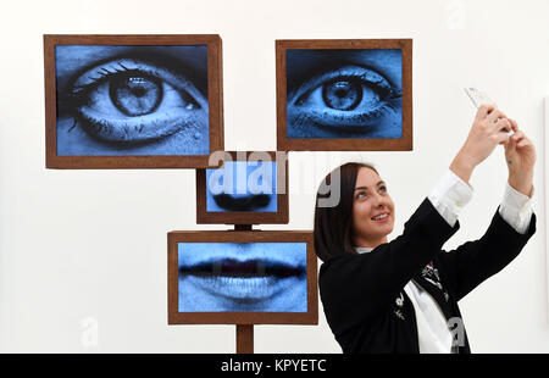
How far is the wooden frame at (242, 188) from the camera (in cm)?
431.0
